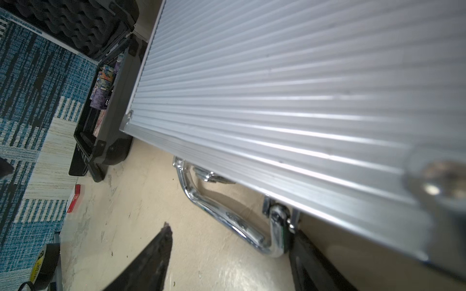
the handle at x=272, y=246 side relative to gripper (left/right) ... Right
